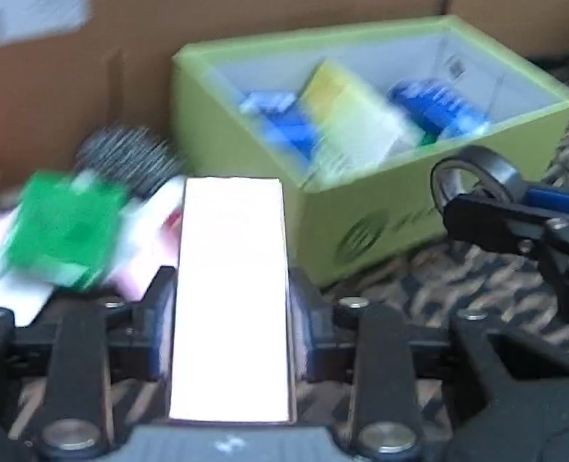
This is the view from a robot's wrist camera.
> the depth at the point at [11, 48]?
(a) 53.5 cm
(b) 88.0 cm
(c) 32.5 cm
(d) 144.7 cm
(c)
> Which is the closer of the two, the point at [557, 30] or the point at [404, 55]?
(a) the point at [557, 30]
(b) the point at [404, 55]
(b)
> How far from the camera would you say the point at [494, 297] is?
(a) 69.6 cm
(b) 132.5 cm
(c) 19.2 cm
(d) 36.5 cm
(d)
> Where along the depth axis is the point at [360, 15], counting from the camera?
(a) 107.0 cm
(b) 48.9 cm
(b)
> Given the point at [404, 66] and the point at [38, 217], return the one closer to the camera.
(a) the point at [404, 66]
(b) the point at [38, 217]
(b)
